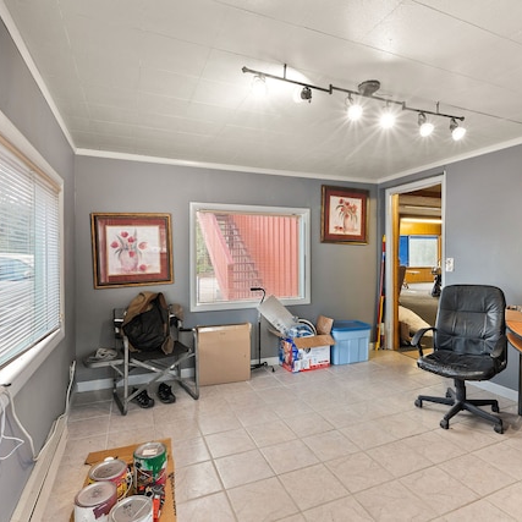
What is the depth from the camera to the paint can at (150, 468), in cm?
161.6
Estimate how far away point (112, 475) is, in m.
1.533
